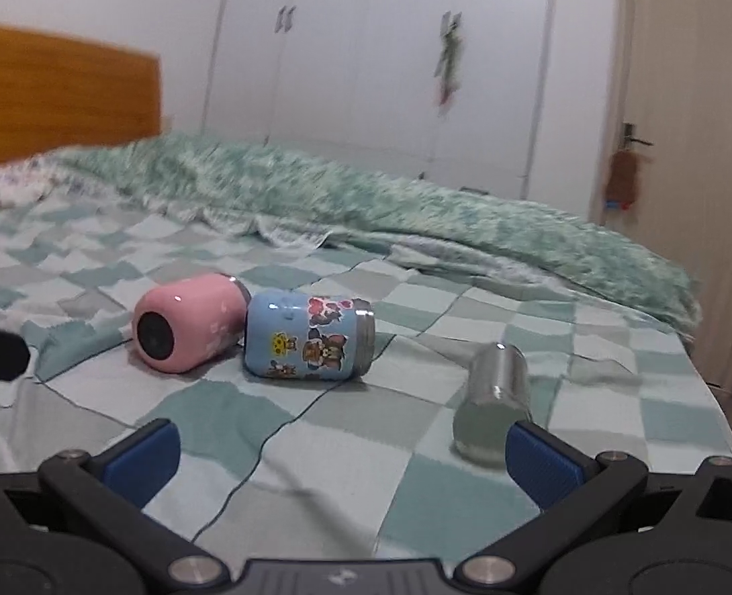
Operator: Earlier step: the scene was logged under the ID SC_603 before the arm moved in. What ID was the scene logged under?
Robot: The scene was logged under the ID SC_603.
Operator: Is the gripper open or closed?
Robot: Open
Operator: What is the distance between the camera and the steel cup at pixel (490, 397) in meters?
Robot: 0.38 m
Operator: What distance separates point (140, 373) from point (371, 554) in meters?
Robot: 0.28 m
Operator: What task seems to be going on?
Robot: Probably picking up containers from a bed
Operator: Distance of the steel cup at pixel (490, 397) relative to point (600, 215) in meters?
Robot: 1.90 m
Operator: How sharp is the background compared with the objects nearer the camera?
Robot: Somewhat blurry and softer
